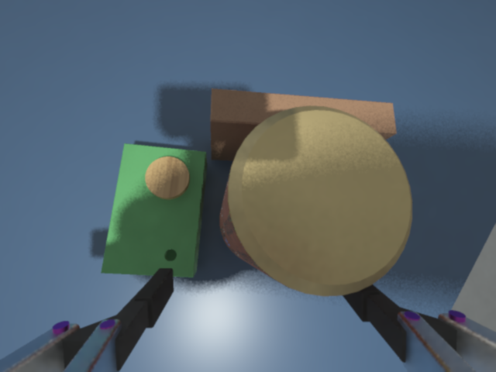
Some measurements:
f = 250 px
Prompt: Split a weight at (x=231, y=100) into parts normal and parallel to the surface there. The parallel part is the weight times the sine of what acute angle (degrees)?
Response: 0

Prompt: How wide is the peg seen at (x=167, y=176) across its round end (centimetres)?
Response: 3

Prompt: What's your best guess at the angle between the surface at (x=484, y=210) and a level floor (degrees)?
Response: 0

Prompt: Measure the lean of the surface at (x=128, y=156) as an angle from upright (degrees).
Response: 90

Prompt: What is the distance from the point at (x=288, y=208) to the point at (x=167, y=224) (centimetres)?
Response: 10

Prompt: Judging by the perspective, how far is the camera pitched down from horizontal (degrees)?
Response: 76

